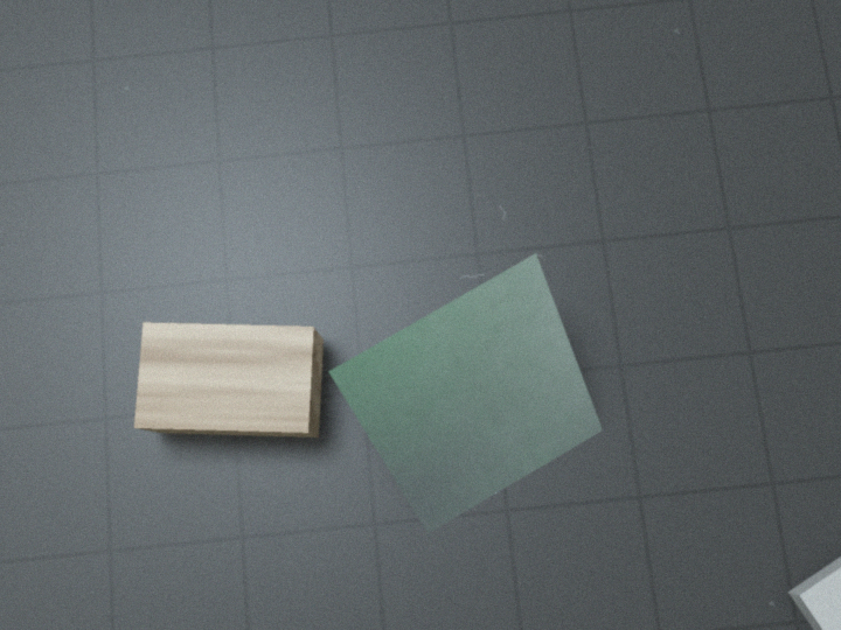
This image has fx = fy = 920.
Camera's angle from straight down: 11 deg
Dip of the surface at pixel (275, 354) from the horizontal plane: 0 deg
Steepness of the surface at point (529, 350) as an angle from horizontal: 46 deg
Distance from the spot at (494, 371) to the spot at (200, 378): 9.1 centimetres
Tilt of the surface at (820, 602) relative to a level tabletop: 0 deg
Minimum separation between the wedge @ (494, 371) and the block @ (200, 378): 0.9 centimetres
